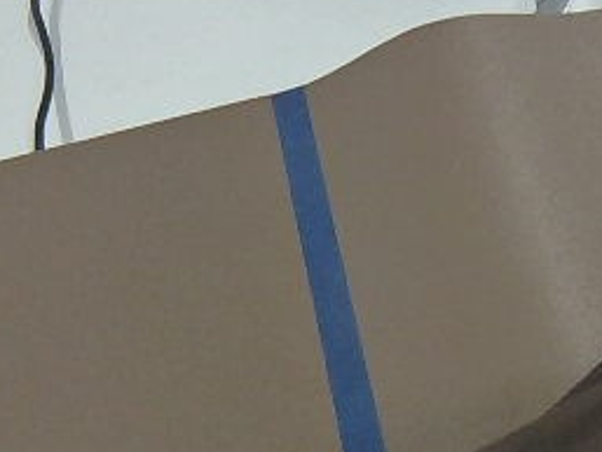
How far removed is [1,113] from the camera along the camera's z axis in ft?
1.65

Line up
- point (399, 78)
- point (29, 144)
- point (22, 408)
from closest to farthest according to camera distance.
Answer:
point (22, 408) < point (399, 78) < point (29, 144)

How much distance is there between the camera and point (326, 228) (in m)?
0.30

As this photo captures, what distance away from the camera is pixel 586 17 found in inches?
12.68

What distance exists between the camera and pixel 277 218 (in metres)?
0.30

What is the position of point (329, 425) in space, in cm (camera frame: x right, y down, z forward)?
(0.7, 4.8, 26.4)

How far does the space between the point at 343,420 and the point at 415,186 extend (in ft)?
0.23

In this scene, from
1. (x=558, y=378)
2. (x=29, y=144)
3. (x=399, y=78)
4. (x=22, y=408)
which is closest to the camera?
(x=558, y=378)

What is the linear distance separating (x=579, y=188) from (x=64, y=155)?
0.492 ft

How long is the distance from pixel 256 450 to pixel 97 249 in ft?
0.26

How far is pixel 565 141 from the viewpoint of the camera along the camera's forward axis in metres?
0.30

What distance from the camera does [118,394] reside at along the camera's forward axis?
283 mm

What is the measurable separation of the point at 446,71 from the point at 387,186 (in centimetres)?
4.2

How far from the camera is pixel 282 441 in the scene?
26.5cm

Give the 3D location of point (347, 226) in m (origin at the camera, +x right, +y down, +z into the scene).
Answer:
(0.013, 0.000, 0.297)

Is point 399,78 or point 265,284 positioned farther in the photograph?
point 399,78

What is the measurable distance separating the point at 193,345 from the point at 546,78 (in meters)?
0.12

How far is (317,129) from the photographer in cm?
31.9

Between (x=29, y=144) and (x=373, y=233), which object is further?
(x=29, y=144)

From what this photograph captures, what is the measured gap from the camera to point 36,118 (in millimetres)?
496

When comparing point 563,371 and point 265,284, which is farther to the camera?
point 265,284

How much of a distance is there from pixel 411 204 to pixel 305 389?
60 mm

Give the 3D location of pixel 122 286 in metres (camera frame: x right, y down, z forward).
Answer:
(-0.047, 0.017, 0.302)
